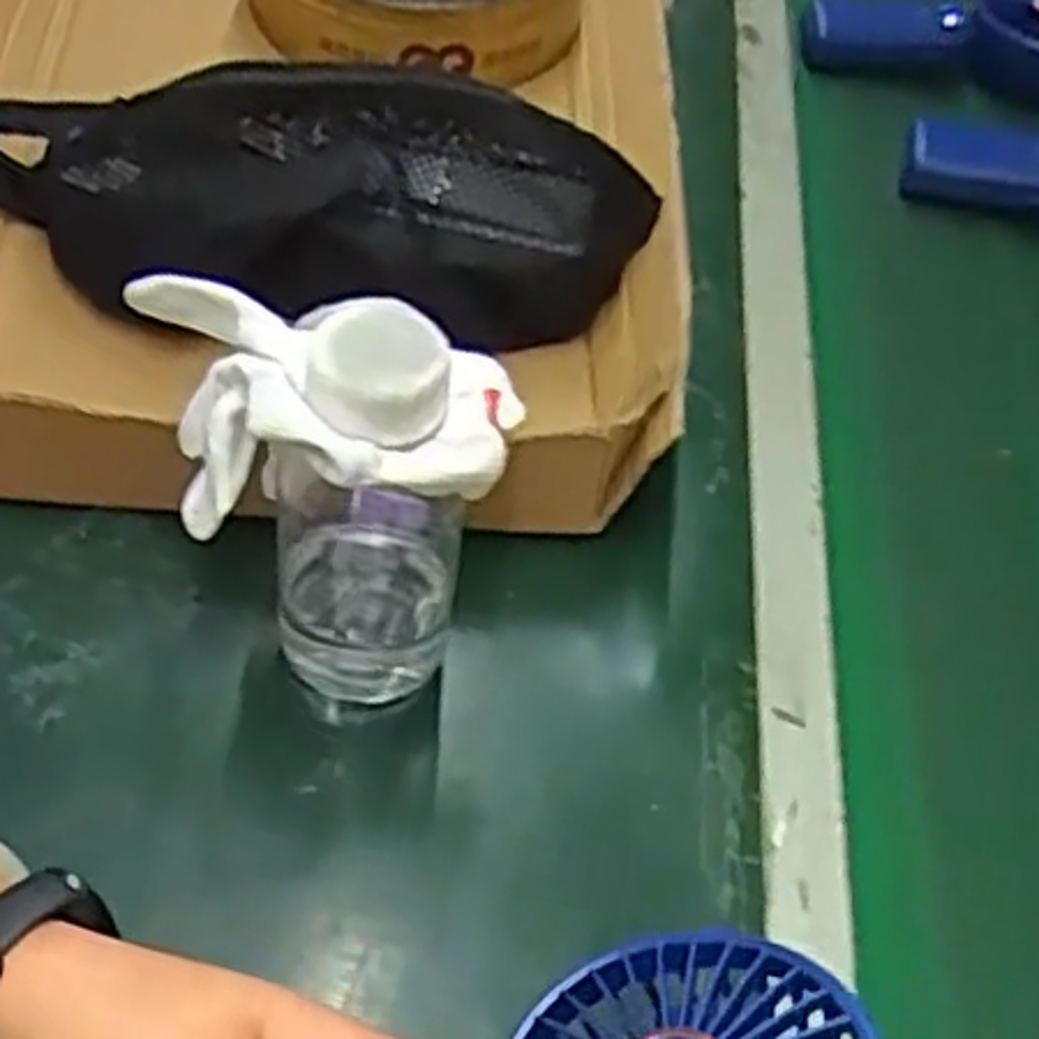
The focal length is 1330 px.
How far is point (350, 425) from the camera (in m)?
0.397
